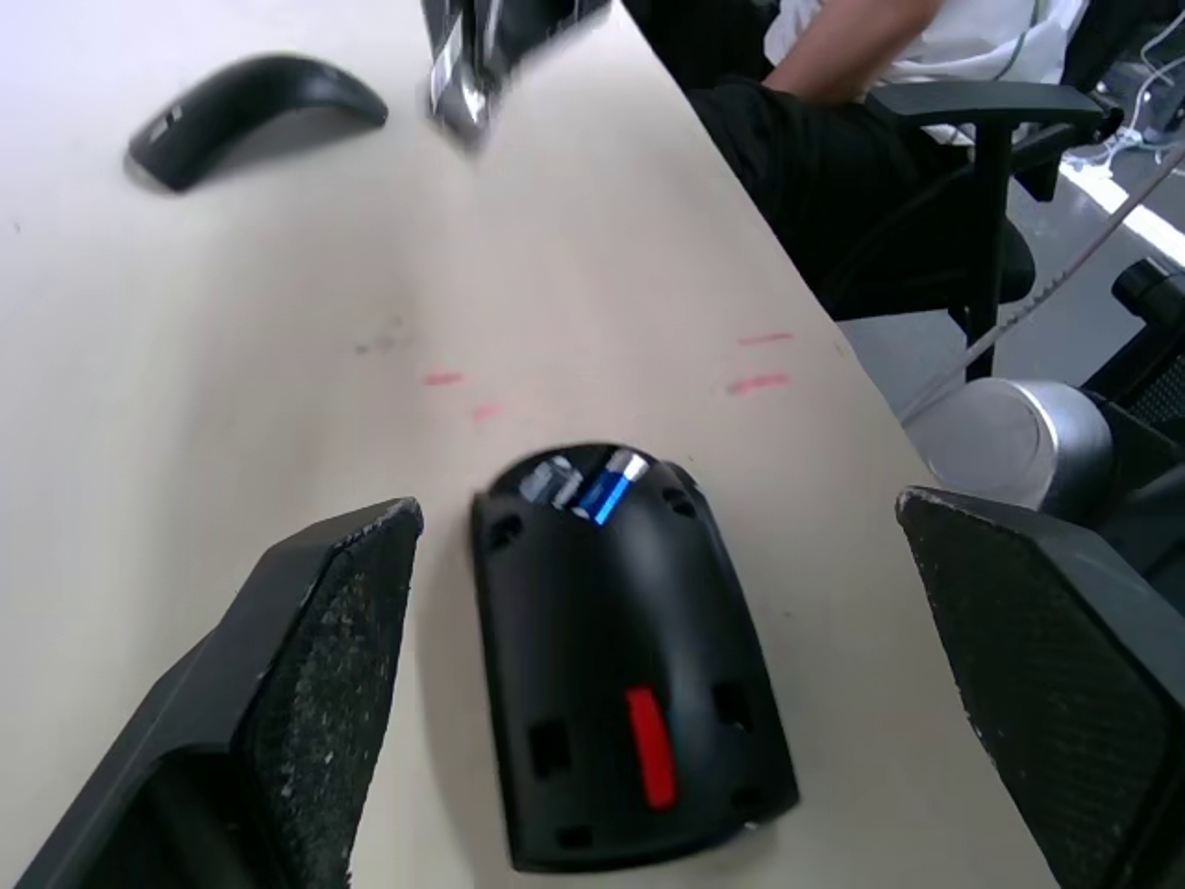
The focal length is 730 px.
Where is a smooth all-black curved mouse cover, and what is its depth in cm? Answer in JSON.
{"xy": [643, 751], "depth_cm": 13.6}
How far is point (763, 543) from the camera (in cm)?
19.4
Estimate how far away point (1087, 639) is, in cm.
6.5
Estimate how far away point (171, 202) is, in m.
0.304
